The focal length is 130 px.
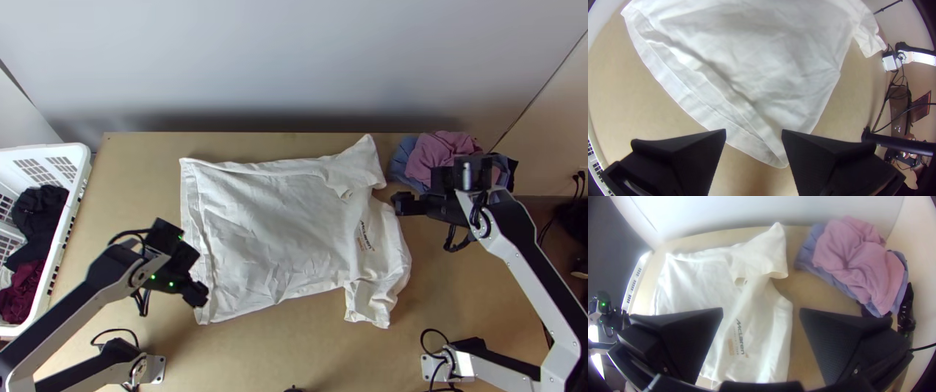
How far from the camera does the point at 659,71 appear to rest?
15.0 cm

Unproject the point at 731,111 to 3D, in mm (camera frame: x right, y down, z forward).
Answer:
(-29, 16, 168)

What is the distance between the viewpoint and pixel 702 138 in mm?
66

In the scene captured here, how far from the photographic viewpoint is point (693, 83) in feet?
0.524

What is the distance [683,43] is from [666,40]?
3.7 centimetres

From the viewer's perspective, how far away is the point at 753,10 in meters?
0.176

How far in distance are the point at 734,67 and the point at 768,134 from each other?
0.350 feet

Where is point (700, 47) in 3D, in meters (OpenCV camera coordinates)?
(-0.077, -0.079, 0.162)

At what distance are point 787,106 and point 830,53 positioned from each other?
0.144 metres

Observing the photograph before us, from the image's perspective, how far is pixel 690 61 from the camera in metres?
0.159

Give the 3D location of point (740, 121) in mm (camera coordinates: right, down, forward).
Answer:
(-17, 29, 170)

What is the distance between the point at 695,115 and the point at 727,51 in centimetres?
10.1

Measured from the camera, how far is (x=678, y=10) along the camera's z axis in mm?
153

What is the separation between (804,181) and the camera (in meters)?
0.065

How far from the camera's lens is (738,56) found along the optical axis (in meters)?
0.171

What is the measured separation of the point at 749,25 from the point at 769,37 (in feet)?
0.126

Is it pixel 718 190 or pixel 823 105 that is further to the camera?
pixel 823 105

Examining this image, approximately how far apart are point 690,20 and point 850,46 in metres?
0.351

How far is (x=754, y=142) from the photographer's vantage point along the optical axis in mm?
173

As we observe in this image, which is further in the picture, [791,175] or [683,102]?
[791,175]

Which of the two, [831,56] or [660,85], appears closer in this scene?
[660,85]
